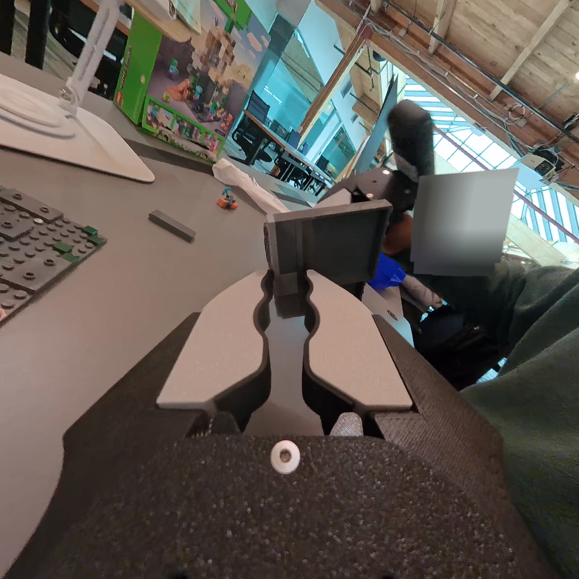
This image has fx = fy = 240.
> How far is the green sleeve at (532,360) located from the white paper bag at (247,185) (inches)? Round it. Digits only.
21
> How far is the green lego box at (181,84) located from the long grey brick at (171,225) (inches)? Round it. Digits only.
14
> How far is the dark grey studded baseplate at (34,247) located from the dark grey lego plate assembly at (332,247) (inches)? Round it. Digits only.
8
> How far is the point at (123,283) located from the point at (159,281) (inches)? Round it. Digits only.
1
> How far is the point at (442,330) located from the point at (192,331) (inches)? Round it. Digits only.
48
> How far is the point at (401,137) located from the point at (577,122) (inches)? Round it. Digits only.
214
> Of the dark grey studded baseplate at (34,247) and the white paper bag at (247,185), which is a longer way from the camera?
white paper bag
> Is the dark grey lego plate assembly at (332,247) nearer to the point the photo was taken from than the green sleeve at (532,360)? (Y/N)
Y.
